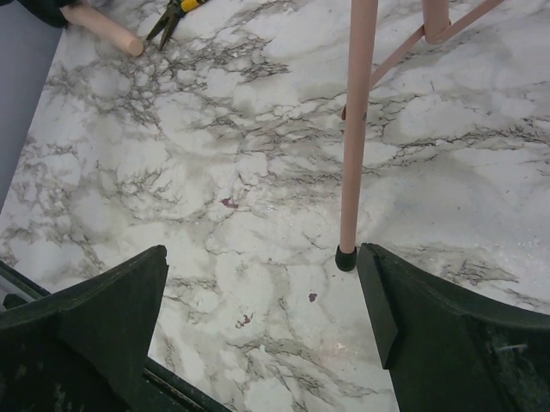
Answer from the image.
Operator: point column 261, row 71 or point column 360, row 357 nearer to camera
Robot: Point column 360, row 357.
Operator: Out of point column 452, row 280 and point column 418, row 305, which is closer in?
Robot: Point column 418, row 305.
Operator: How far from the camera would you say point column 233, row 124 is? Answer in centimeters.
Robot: 41.7 centimeters.
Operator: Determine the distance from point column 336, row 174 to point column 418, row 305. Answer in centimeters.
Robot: 25.9 centimeters.
